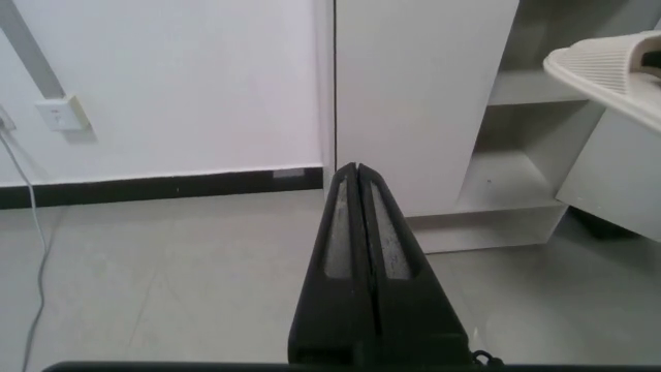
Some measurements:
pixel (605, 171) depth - 55.1 cm.
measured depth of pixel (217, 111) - 68.9 cm.
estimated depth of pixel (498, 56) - 44.2 cm.
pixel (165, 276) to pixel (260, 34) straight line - 49.7 cm.
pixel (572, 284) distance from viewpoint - 67.2 cm.
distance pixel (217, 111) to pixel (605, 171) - 71.3 cm.
